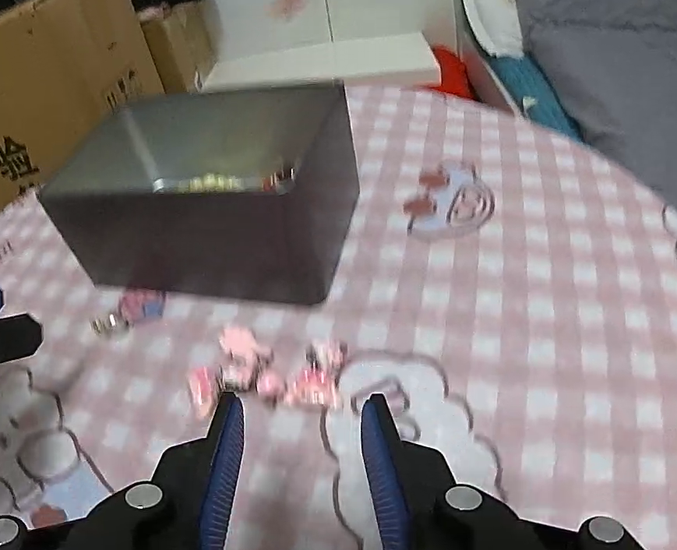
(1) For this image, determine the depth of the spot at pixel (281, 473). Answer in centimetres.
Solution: 16.5 cm
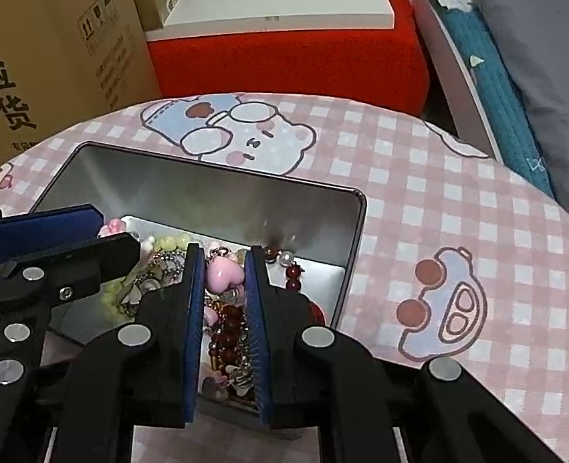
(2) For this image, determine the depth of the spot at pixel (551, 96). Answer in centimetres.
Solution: 59.2 cm
